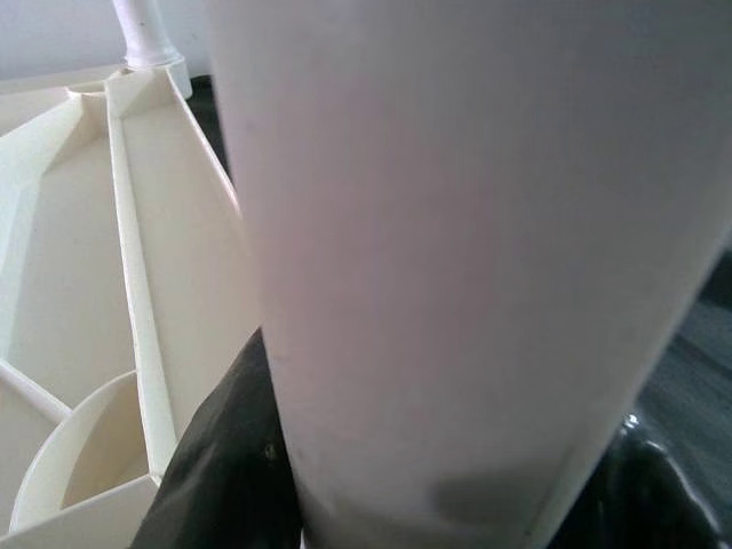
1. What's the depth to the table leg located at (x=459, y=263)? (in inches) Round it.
2
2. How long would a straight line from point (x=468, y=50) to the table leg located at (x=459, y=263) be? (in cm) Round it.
2
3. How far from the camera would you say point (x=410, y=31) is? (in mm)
39
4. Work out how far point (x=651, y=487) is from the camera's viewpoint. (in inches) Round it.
2
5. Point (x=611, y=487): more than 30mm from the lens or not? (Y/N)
Y
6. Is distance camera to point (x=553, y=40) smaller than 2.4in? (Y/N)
Y
